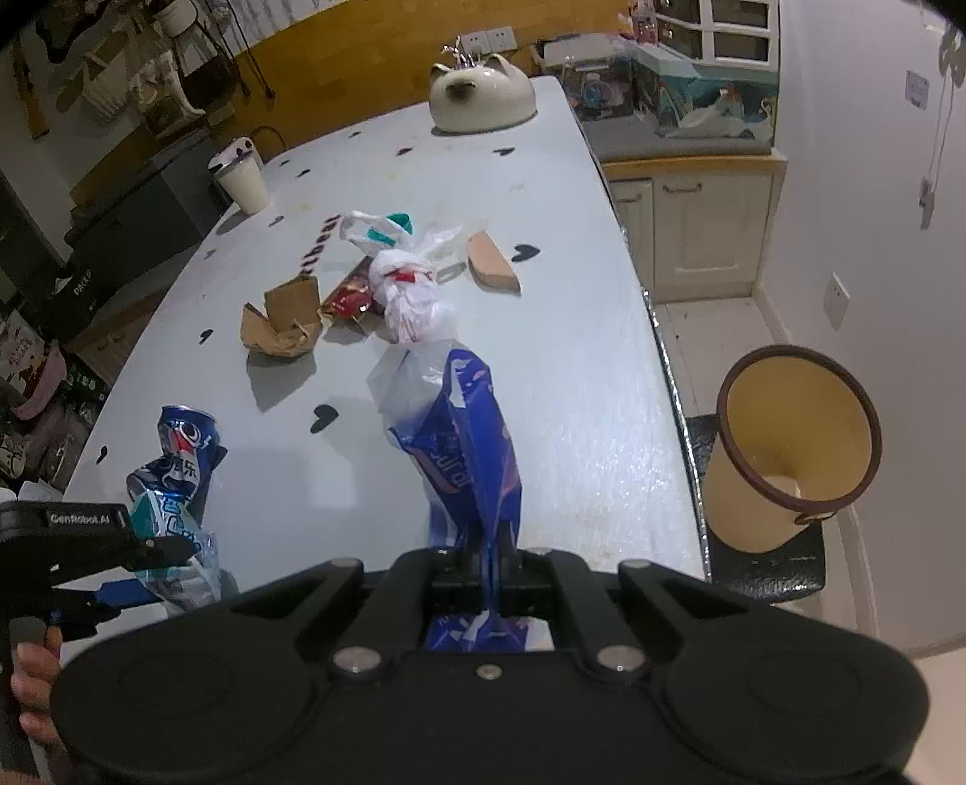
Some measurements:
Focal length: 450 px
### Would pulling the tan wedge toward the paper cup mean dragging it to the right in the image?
no

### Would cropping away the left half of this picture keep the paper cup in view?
no

